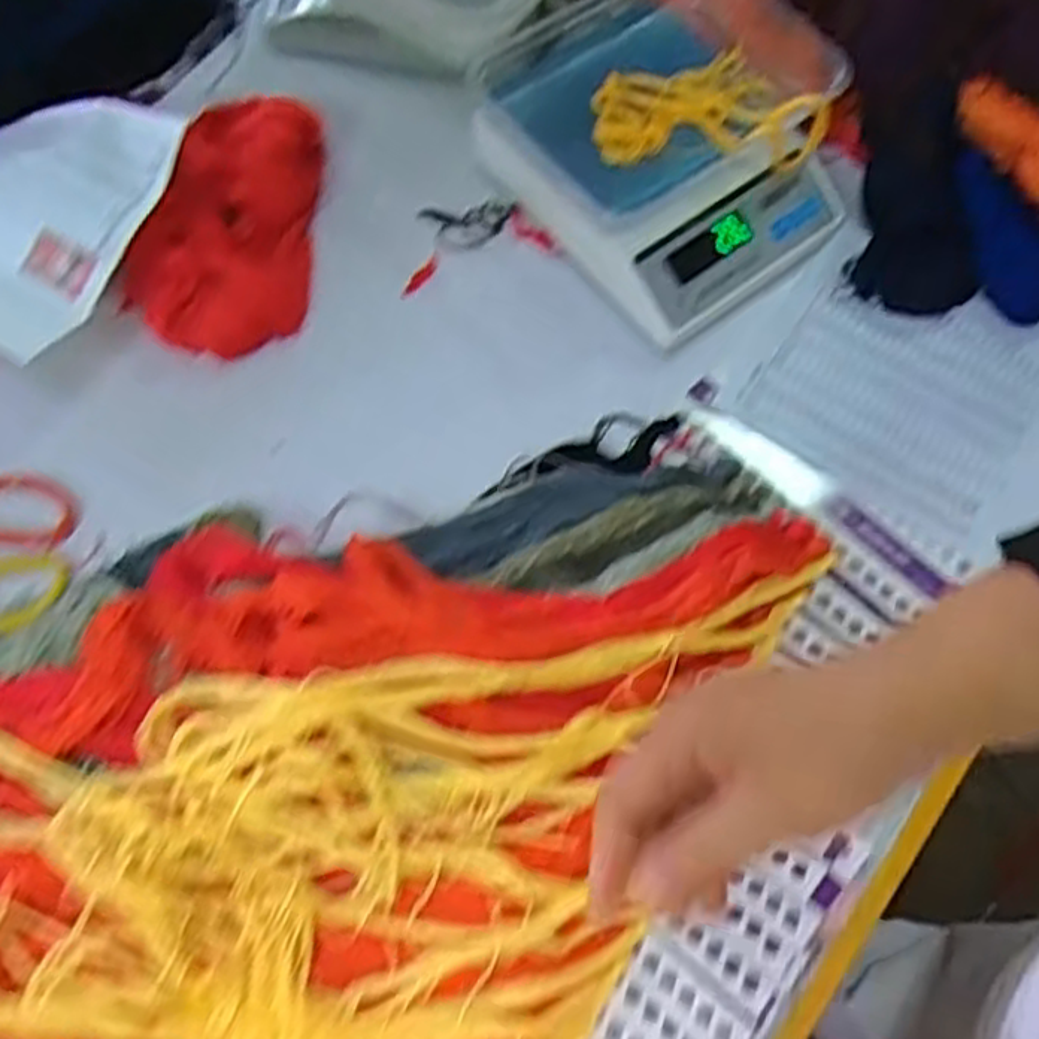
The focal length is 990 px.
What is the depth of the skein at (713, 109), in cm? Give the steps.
Endpoints: (590, 105), (830, 112)
Physical span ≈ 18.0 cm
Span in pixels = sqrt((830 - 590)^2 + (112 - 105)^2) = 240 px
Depth = focal length * physical span / span in pixels = 990 * 18.0 / 240 = 74.2 cm
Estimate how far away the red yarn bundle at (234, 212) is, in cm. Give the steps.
Endpoints: (225, 103), (225, 360)
Physical span ≈ 19.9 cm
Span in pixels = 360 - 103 = 257 px
Depth = focal length * physical span / span in pixels = 990 * 19.9 / 257 = 76.7 cm
